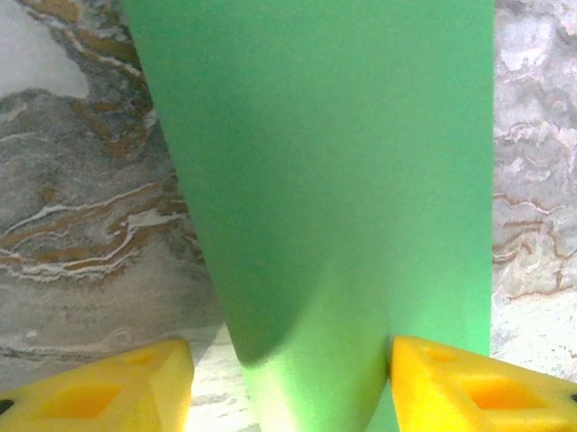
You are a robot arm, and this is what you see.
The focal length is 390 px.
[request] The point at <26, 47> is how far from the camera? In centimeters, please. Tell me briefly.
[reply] That's 6.4 cm.
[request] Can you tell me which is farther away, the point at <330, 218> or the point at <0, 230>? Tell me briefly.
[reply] The point at <330, 218> is more distant.
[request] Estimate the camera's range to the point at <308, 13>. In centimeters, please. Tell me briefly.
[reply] Approximately 8.0 cm.
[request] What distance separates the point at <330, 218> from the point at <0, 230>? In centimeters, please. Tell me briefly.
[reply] Roughly 6.7 cm in a straight line.
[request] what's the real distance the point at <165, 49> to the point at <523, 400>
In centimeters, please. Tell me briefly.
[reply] That's roughly 8.9 cm.
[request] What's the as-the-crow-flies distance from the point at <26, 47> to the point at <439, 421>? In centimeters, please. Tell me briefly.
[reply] Approximately 9.5 cm.
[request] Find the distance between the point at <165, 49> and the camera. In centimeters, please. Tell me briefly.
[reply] Estimated at 7.2 cm.
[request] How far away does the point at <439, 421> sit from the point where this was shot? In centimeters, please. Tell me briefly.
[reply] About 6.7 cm.
